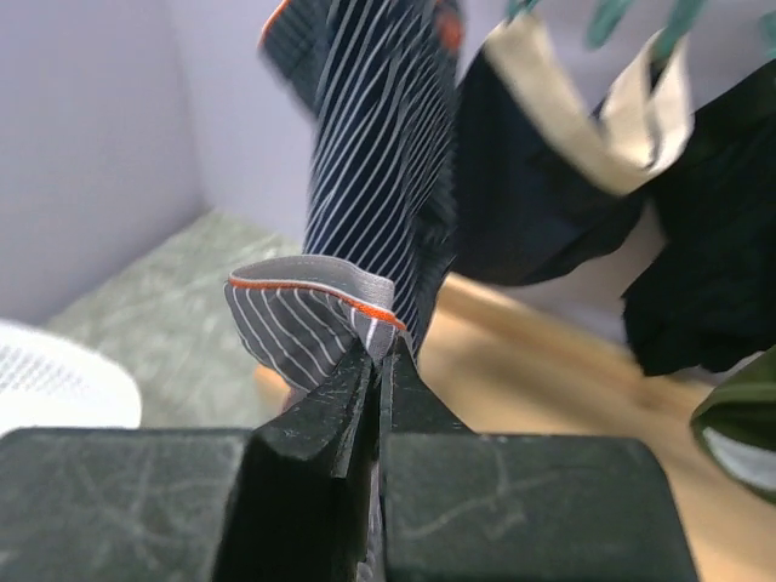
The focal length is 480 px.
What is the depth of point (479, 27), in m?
0.418
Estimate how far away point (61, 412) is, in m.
0.439
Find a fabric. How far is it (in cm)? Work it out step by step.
Position in the image: (699, 308)
Edges: (700, 110), (700, 365)
Apparent size = 365 - 110 = 255 px
Real size ~ 21.9 cm
Depth = focal length * real size / apparent size = 480 * 21.9 / 255 = 41.2 cm
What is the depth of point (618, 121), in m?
0.347
